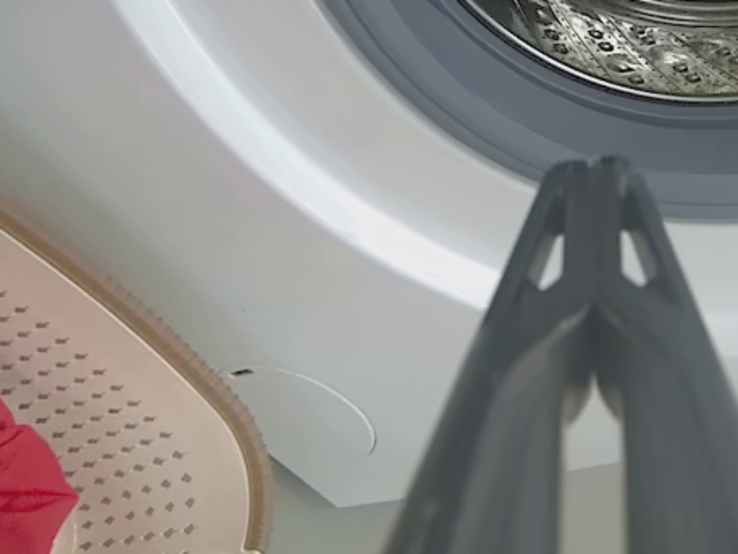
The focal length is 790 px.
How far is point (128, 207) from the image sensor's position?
0.48 meters

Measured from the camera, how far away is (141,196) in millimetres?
467

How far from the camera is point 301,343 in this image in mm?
523

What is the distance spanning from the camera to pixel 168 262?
1.655 feet

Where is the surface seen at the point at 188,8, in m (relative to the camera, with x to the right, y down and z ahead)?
(-0.082, -0.123, 0.387)

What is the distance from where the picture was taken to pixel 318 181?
43.4 cm

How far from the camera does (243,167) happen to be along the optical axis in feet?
1.39

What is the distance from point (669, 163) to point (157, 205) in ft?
0.89

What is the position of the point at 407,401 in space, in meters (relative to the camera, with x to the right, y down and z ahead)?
(0.026, 0.077, 0.533)

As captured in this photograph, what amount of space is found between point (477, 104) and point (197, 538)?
288 mm

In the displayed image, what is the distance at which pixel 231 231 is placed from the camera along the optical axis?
46.4 cm

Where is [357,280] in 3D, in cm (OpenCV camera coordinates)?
(-0.5, 0.1, 45.8)

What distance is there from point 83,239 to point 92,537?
0.18 meters

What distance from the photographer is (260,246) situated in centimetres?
46.5

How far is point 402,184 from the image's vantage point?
1.393ft

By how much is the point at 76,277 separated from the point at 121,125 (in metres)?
0.08
